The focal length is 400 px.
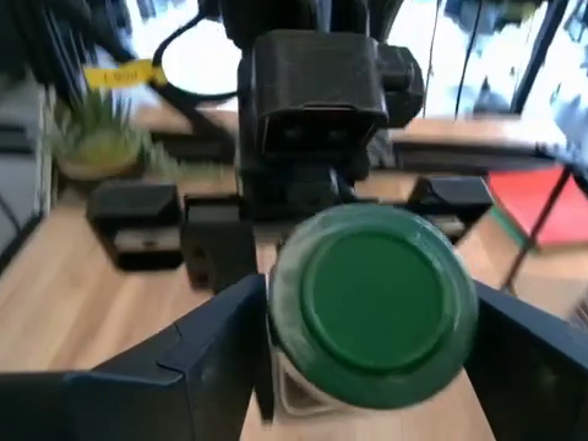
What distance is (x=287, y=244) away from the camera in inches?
3.37

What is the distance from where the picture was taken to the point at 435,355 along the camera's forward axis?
0.07 meters

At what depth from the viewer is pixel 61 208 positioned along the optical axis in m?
0.52

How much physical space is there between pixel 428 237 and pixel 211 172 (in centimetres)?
51.4

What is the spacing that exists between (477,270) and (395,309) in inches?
16.27

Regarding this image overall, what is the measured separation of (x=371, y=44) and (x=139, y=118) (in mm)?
564

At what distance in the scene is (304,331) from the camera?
0.08 metres

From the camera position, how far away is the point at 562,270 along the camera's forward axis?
44.1 cm

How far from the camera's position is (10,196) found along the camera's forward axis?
53.0 cm

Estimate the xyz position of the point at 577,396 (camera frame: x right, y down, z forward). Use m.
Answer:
(0.043, 0.026, 0.056)

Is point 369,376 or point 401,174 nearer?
point 369,376

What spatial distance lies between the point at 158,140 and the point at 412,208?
19.36 inches

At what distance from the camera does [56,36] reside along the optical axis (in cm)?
47.7

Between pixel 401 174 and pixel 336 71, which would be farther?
pixel 401 174

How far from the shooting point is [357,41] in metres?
0.15

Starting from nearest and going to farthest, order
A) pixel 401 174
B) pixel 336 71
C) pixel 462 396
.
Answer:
pixel 336 71 < pixel 462 396 < pixel 401 174

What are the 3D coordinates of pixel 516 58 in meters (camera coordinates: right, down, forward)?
(1.463, -1.068, 2.497)

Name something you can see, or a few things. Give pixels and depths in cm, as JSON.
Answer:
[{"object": "green lid", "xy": [370, 300], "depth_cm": 7.8}]
